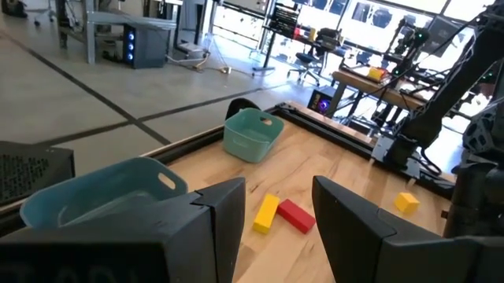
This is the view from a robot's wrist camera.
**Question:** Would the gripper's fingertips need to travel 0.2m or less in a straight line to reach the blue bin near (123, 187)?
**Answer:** No.

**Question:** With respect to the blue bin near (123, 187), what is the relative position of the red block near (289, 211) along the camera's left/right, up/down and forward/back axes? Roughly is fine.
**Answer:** Right 0.24m, down 0.05m, forward 0.06m.

